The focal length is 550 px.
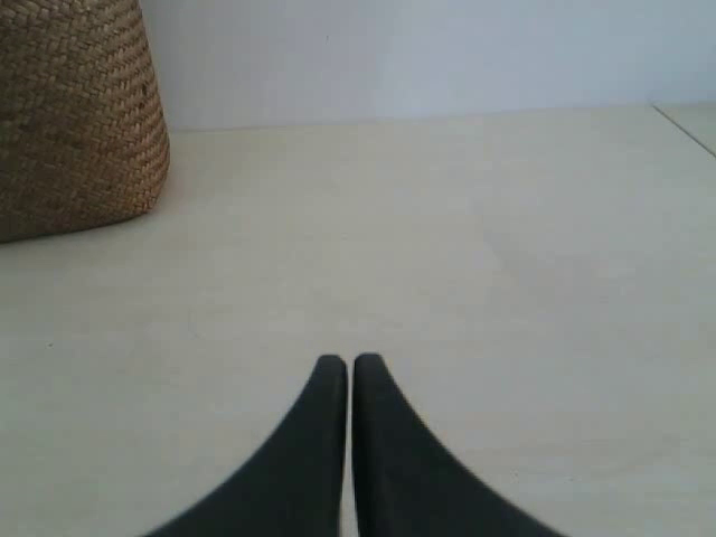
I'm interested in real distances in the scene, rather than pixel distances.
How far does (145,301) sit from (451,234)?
0.248 m

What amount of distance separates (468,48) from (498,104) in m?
0.079

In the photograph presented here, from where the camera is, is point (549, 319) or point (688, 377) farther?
point (549, 319)

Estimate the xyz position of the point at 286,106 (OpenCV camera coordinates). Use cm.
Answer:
(-8.2, -16.1, 65.0)

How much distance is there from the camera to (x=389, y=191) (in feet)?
1.730

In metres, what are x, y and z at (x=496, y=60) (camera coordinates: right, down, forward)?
(0.157, -0.205, 0.622)

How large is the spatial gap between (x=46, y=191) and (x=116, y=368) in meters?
0.180

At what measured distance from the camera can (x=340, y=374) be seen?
4.13 inches

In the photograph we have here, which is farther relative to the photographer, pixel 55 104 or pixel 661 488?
pixel 55 104

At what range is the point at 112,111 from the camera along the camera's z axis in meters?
0.444

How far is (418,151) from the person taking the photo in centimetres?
59.6

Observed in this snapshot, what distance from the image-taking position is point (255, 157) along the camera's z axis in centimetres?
60.8

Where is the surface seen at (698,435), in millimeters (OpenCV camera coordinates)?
(182, 102, 296)

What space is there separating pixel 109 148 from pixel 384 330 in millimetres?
271

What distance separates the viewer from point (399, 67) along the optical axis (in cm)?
62.4

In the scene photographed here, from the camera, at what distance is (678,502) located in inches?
10.52

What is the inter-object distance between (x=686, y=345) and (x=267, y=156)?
431 millimetres

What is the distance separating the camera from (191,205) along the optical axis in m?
0.528

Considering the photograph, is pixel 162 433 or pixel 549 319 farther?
pixel 549 319

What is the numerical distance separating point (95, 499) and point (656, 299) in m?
0.367

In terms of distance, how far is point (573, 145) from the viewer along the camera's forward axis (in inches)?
23.04

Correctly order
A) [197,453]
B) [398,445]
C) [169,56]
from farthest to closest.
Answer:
[169,56]
[197,453]
[398,445]

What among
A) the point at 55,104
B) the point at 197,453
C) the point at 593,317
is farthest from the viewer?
the point at 55,104
